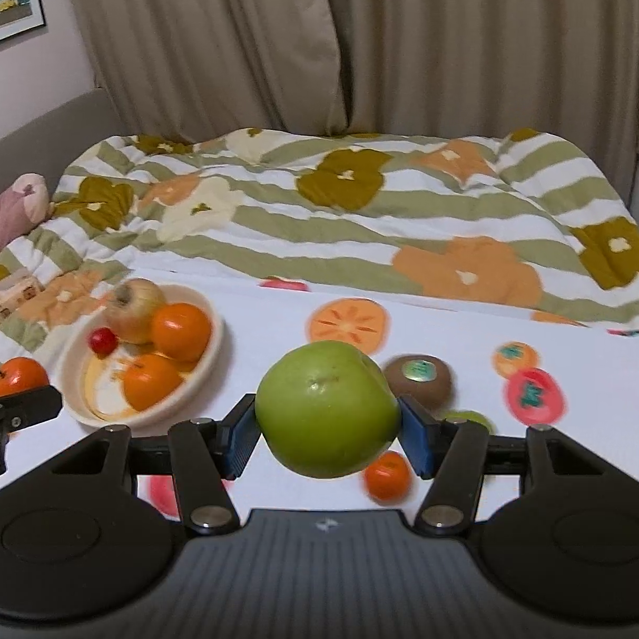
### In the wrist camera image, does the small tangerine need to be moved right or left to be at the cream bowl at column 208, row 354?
Left.

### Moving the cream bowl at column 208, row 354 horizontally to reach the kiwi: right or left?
Right.

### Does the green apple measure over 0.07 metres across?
No.

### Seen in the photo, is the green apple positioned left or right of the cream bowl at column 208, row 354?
Right.

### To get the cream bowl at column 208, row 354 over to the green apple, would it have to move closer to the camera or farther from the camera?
Closer.

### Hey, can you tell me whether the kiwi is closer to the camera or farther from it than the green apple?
Farther.

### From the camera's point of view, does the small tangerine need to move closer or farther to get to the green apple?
Closer.

